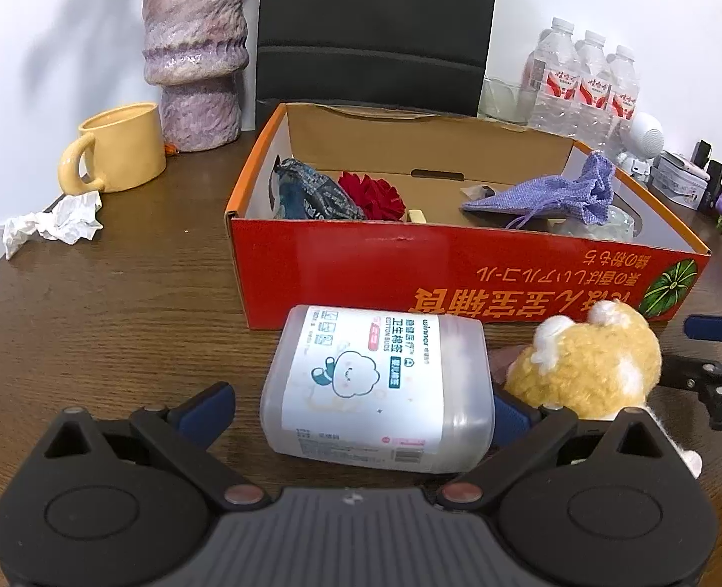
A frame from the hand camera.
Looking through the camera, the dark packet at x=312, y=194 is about 0.170 m away.
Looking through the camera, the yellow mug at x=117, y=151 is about 0.300 m away.
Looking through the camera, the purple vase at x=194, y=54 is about 0.322 m away.
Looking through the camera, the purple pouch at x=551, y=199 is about 0.226 m away.
